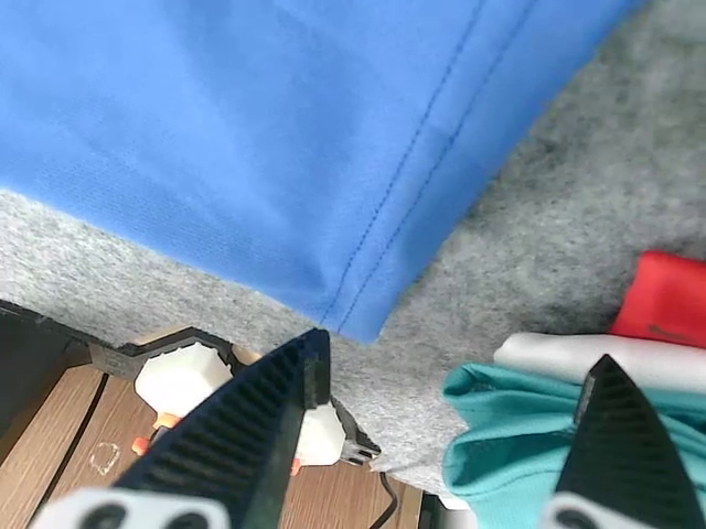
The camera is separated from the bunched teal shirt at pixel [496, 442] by 0.13 m.
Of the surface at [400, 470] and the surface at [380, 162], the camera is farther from the surface at [400, 470].
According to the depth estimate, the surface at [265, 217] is 0.15 m from the camera.
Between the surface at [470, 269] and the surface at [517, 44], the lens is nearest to the surface at [517, 44].
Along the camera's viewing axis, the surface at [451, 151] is 0.11 m out.
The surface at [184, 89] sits 0.12 m from the camera.
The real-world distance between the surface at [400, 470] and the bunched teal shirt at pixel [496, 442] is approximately 0.18 m.
